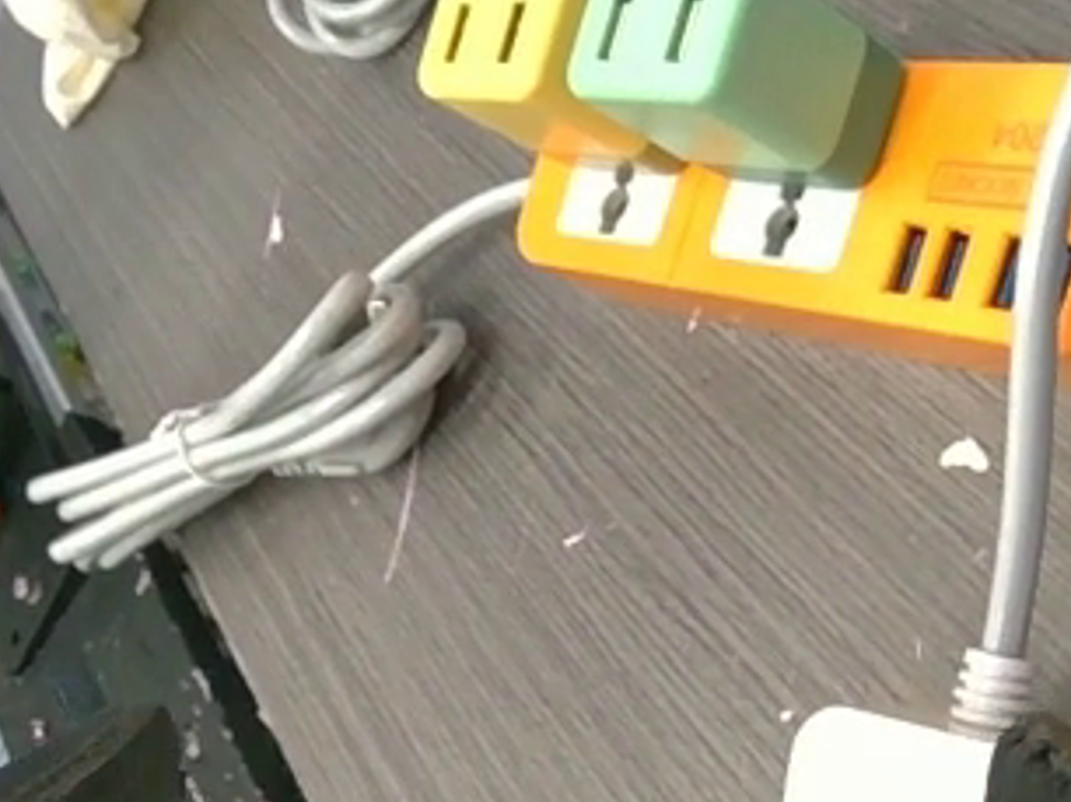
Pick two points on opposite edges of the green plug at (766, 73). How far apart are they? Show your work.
True size ≈ 5.7 cm
Opposite edges: (581, 18), (890, 111)
Size in the image = √((890 − 581)² + (111 − 18)²) = 323 px
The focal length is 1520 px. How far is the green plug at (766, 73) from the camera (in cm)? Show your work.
Depth = focal length × true size ÷ size in the image = 1520 × 5.7 ÷ 323 = 26.8 cm
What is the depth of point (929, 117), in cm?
27.0
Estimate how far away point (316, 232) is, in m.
0.471
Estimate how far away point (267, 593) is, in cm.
45.4
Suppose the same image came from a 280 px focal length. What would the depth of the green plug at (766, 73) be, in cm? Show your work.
Depth = focal length × true size ÷ size in the image = 280 × 5.7 ÷ 323 = 4.9 cm
